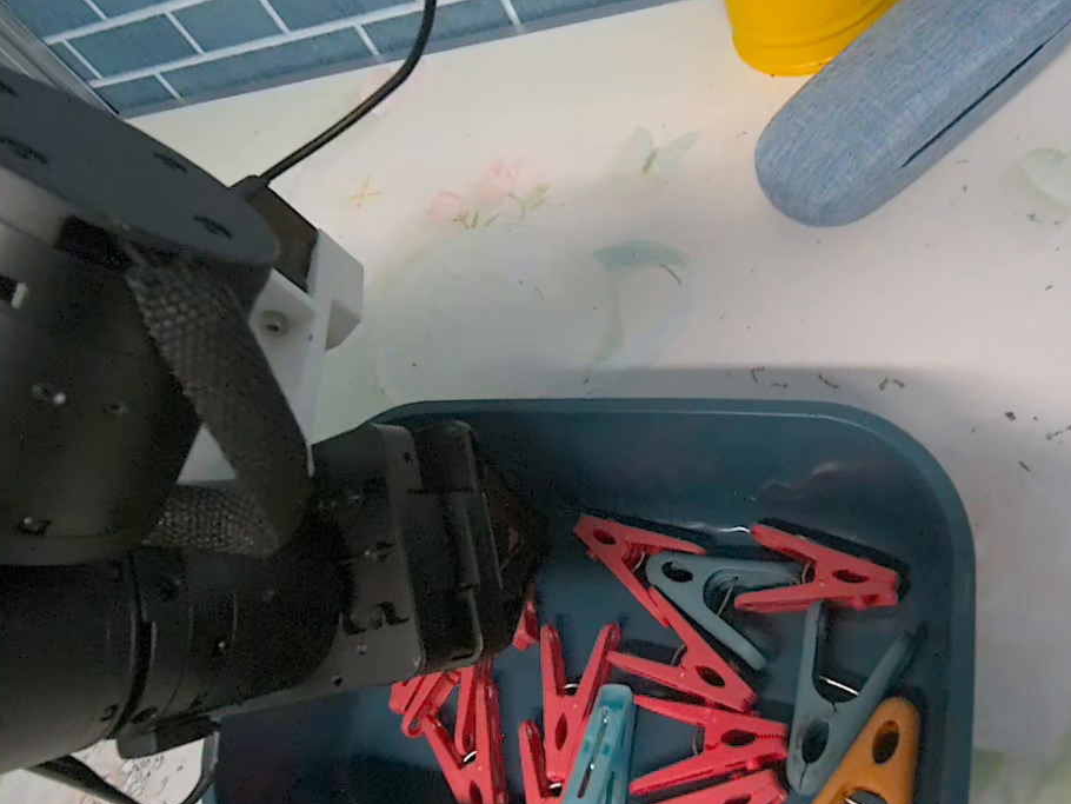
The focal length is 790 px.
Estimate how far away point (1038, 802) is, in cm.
24.3
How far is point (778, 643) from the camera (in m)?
0.290
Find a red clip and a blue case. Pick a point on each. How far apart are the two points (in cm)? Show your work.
Red clip: at (851, 580), depth ≈ 28.3 cm
Blue case: at (977, 31), depth ≈ 33.2 cm
Gap across the image ≈ 21.9 cm
Depth gap = 33.2 - 28.3 = 4.9 cm
Distance = √(gap across the image² + depth gap²) = √(21.9² + 4.9²) = 22.4 cm
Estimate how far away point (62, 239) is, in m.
0.119
